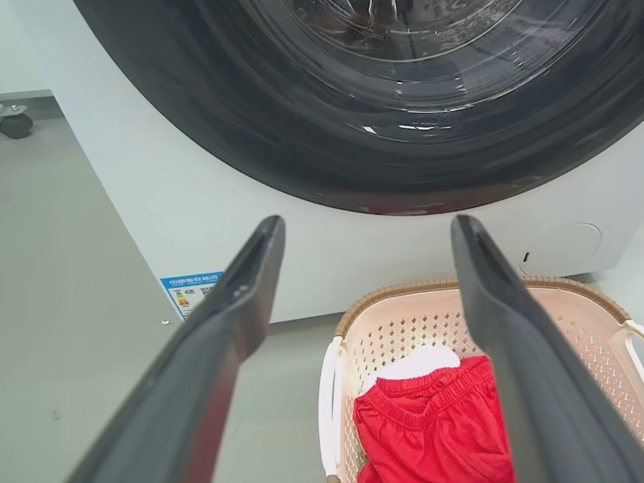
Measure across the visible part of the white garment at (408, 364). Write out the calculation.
Physical size ≈ 10.4 cm
Edges: (368, 376), (454, 352)
Size in the image = √((454 - 368)² + (376 - 352)²) = 89 px
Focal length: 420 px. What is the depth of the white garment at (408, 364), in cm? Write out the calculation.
Distance = focal length × physical size / size in the image = 420 × 10.4 / 89 = 49.1 cm
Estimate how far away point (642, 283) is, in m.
0.67
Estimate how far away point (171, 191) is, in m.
0.39
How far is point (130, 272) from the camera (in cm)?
64.4
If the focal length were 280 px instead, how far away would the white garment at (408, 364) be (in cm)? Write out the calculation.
Distance = focal length × physical size / size in the image = 280 × 10.4 / 89 = 32.7 cm
